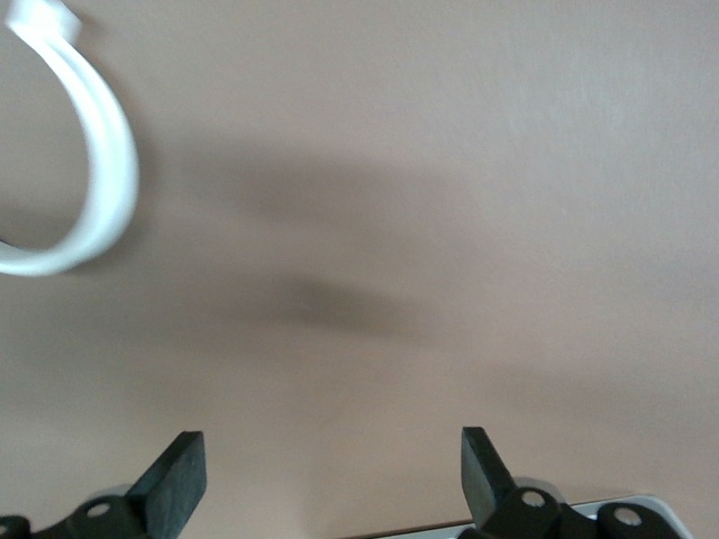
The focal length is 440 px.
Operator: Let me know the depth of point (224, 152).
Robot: 27.4 centimetres.
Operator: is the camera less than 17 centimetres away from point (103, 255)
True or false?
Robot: False.
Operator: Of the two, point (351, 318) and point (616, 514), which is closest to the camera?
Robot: Point (616, 514).
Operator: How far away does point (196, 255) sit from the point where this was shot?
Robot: 29.8 centimetres.
